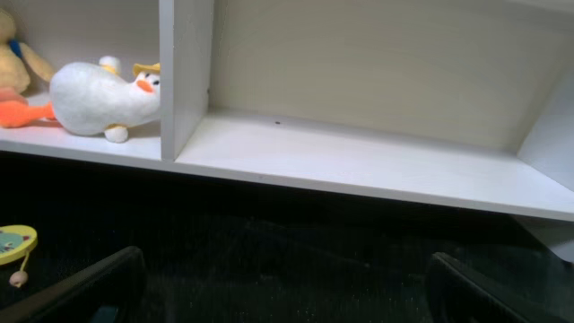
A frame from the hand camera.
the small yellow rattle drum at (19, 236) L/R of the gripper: Left
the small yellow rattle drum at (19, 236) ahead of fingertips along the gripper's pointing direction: 0.132 m
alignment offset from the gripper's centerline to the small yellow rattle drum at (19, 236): Left by 0.254 m, down by 0.116 m
